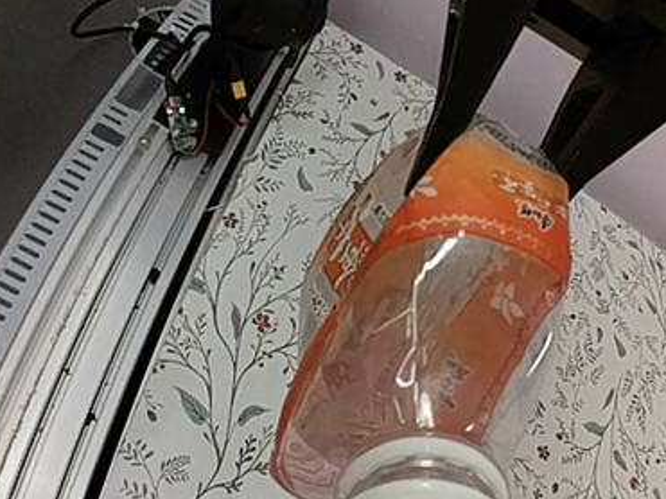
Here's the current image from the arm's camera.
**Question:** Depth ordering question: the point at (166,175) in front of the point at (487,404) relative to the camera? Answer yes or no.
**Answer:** No.

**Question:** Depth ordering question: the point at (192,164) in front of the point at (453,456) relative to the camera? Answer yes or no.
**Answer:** No.

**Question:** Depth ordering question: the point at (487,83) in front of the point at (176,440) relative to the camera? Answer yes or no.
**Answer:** Yes.

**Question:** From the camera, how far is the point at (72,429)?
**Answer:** 38.9 centimeters.

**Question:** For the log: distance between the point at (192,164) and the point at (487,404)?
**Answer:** 45.4 centimeters.

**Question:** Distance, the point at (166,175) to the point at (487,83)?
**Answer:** 40.1 centimeters.

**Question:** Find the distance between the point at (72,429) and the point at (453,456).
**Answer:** 37.0 centimeters.

